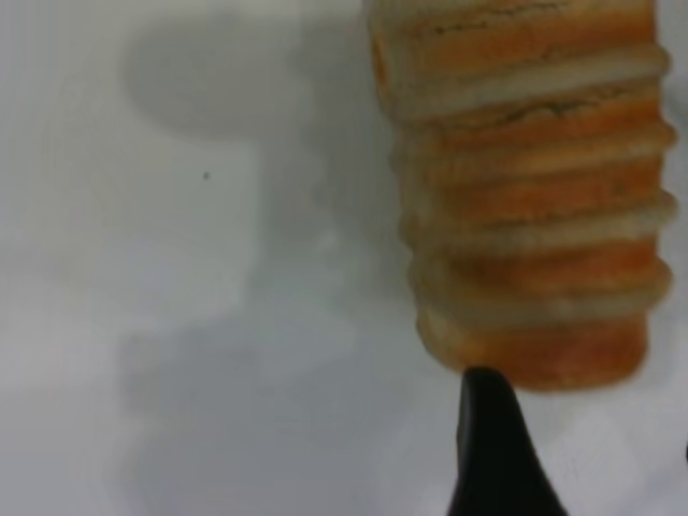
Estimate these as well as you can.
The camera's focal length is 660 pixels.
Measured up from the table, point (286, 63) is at 0.0cm.
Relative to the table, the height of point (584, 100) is 4.5cm.
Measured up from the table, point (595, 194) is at 4.5cm.
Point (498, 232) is 4.5cm above the table.
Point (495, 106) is 4.4cm above the table.
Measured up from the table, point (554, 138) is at 4.5cm.
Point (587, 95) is 4.5cm above the table.
